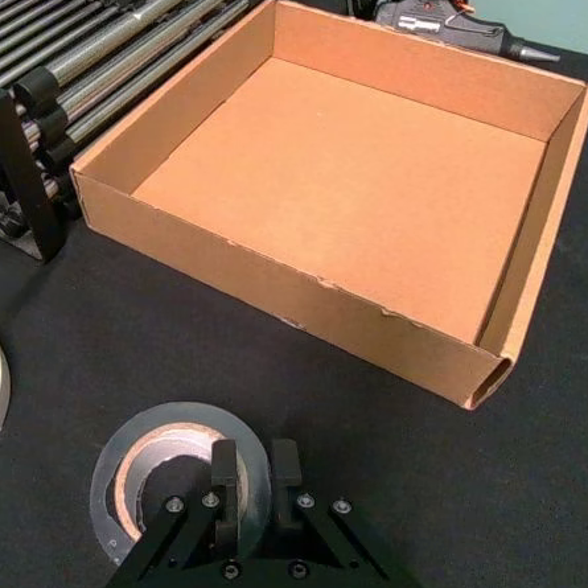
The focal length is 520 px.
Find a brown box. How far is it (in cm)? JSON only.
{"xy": [360, 177], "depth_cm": 29.2}
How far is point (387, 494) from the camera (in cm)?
18.9
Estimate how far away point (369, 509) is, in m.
0.186
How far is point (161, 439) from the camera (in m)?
0.186
